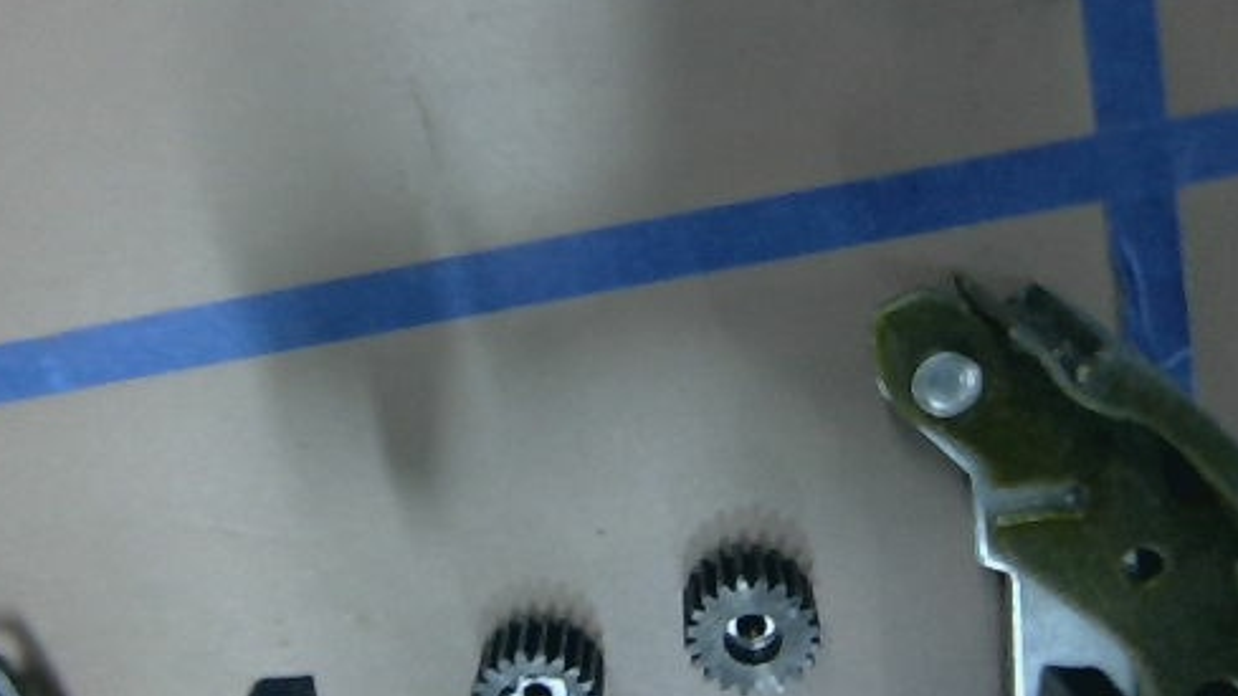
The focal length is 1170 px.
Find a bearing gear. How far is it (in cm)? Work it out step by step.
Position in the image: (750, 598)
Edge pixels: (751, 545), (751, 692)
Apparent size = 692 - 545 = 147 px
Actual size ≈ 2.5 cm
Depth = focal length * actual size / apparent size = 1170 * 2.5 / 147 = 19.9 cm
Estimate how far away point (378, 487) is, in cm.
19.3
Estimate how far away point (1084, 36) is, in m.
0.17
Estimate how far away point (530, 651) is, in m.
0.19
